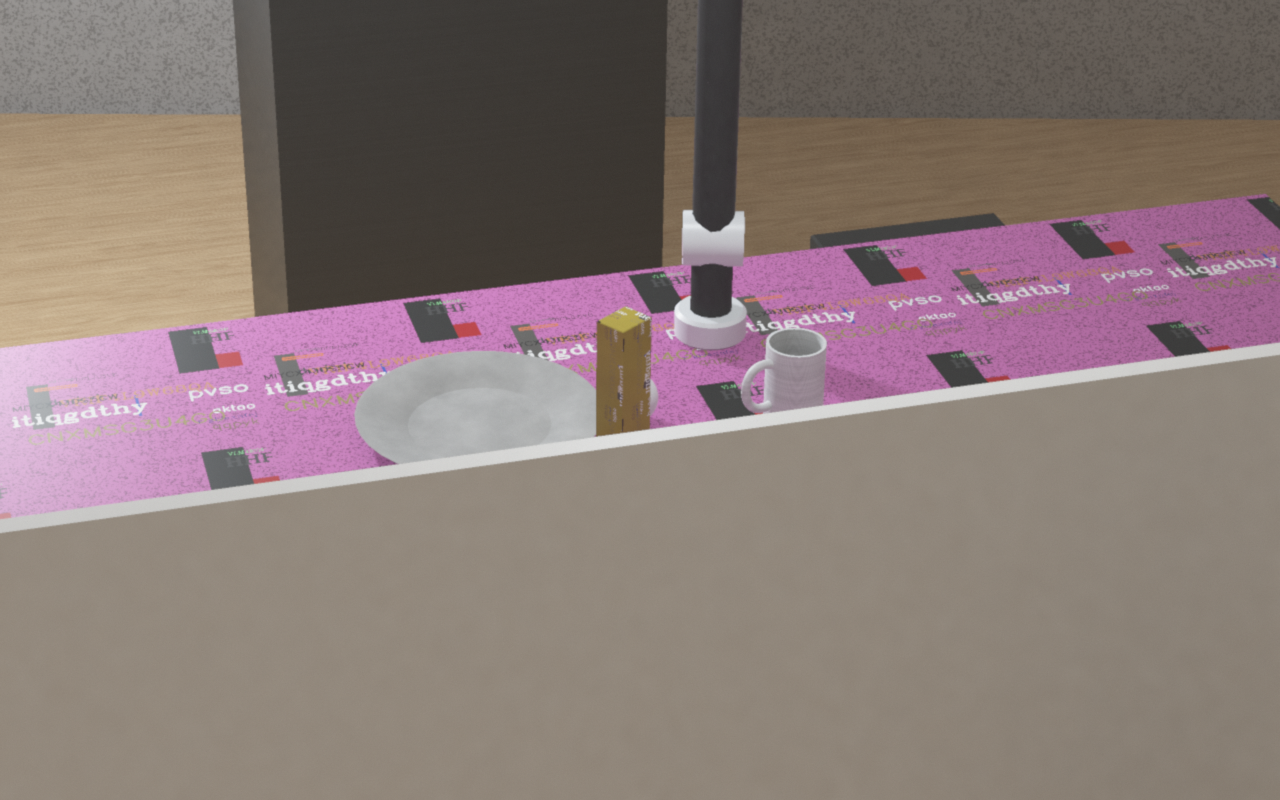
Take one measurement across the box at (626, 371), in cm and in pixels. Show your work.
True size ≈ 5.6 cm
Edges: (596, 371), (650, 371)
Size in pixels = 650 - 596 = 54 px
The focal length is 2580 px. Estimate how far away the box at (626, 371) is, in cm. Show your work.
Depth = focal length * true size / size in pixels = 2580 * 5.6 / 54 = 267.6 cm
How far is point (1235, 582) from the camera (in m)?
2.423
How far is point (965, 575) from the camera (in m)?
2.326
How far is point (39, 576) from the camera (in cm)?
205.4
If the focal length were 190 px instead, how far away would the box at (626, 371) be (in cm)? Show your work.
Depth = focal length * true size / size in pixels = 190 * 5.6 / 54 = 19.7 cm
